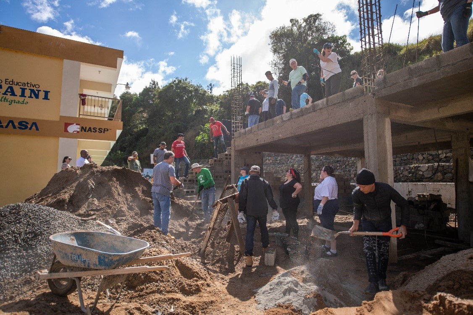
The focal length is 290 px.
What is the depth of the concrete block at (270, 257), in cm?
542.6
